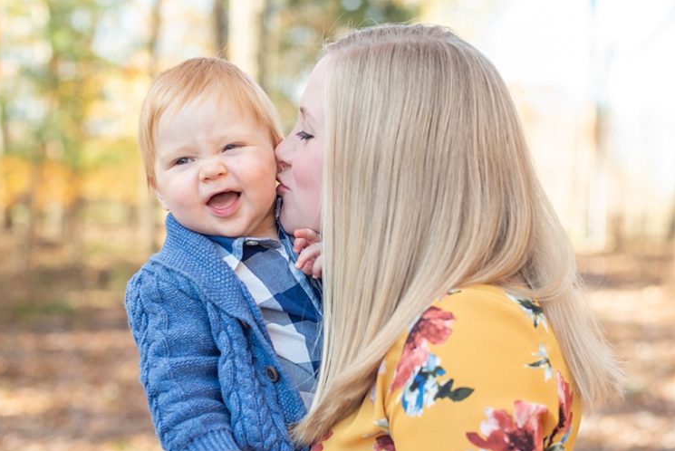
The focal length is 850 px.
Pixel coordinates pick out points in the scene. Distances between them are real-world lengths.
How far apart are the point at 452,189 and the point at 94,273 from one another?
49.7 feet

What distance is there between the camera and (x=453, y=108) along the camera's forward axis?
1569 mm

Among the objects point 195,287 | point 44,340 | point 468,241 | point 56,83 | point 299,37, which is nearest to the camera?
point 468,241

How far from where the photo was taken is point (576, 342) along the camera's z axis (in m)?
1.57

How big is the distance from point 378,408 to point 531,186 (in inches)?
21.0

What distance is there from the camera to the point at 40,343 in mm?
10755

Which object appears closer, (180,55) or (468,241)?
(468,241)

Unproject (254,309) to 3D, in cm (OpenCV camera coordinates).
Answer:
(-18, 18, 185)

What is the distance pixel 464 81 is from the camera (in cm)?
159

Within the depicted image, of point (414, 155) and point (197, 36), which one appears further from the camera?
point (197, 36)

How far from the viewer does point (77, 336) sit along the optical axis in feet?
37.1

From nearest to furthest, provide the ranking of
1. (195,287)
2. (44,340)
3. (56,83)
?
(195,287), (44,340), (56,83)

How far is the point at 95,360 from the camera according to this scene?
9934 mm

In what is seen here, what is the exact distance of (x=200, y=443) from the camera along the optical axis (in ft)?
5.70

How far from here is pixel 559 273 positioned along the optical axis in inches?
63.1

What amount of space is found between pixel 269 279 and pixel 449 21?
72.1ft

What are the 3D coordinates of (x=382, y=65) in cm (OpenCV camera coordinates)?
(9, -30, 162)

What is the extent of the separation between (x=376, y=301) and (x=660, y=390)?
26.5 ft

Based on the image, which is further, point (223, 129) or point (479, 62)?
point (223, 129)

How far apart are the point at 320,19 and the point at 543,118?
2607 cm

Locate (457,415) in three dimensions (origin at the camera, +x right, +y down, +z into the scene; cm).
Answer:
(18, 29, 130)

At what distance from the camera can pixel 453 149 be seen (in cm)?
155

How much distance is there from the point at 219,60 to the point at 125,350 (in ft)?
29.4
